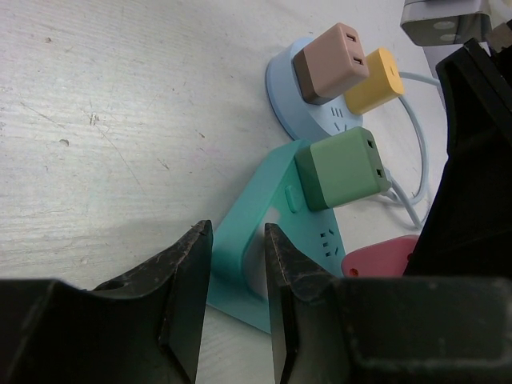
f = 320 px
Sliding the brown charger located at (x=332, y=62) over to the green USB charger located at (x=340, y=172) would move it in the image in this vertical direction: down.
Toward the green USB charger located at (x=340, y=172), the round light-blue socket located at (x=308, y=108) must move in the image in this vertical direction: down.
